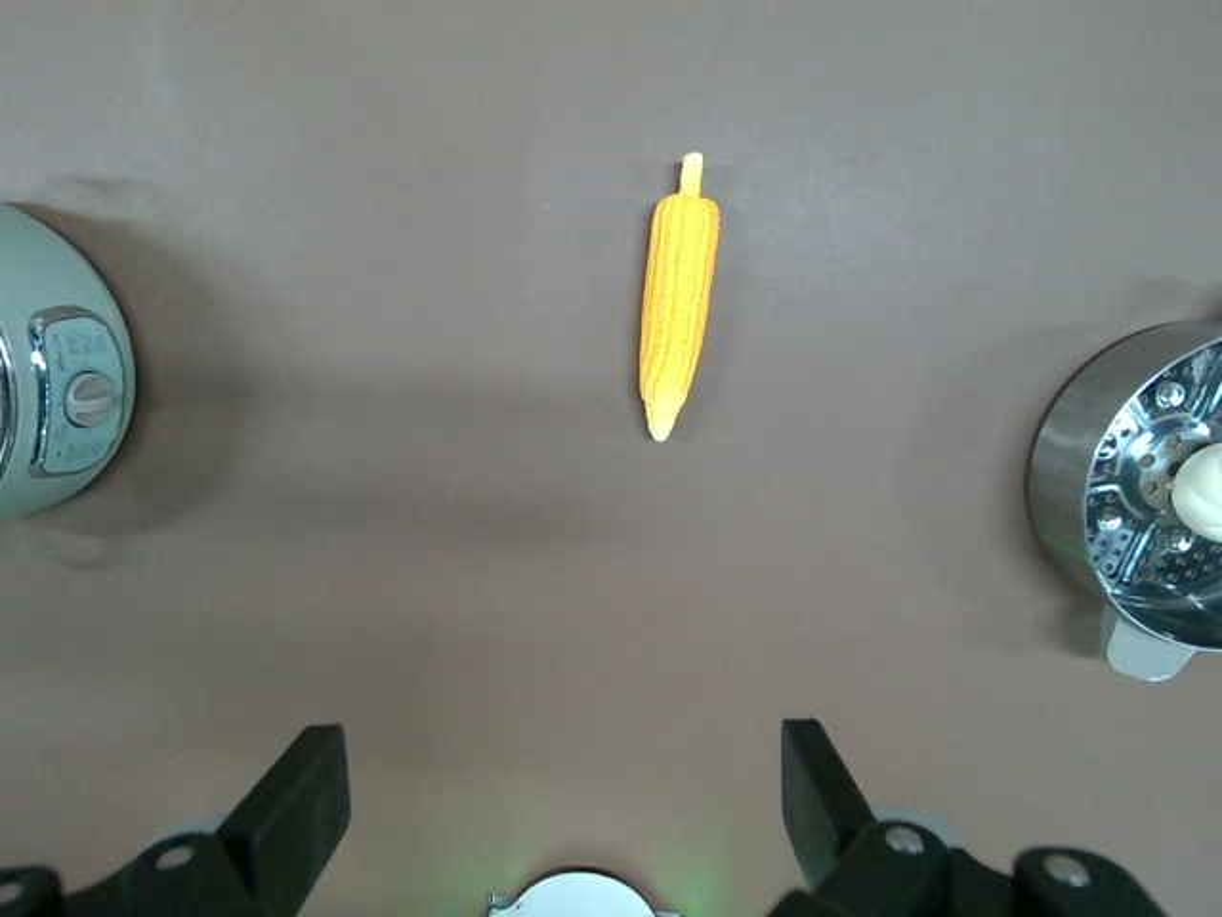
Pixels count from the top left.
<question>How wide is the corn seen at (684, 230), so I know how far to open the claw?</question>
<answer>About 0.049 m</answer>
